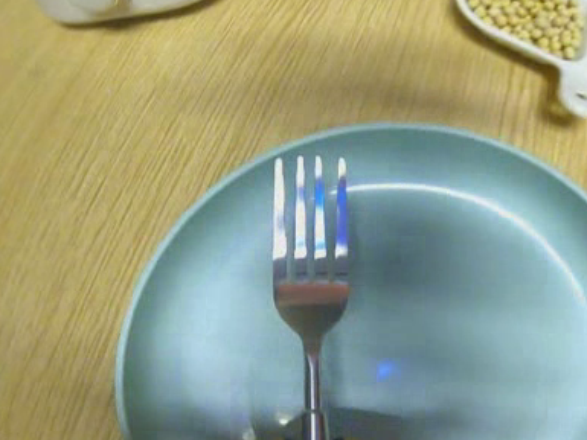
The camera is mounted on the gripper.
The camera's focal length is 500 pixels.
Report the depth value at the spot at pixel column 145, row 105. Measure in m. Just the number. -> 0.244
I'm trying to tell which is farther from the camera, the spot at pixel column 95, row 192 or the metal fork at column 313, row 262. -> spot at pixel column 95, row 192
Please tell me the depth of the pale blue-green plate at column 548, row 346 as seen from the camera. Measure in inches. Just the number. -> 6.9
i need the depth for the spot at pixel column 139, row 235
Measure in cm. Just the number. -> 21.5
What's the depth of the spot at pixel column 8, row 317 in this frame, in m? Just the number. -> 0.207
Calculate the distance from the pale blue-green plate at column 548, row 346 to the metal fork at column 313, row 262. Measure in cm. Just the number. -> 10.2
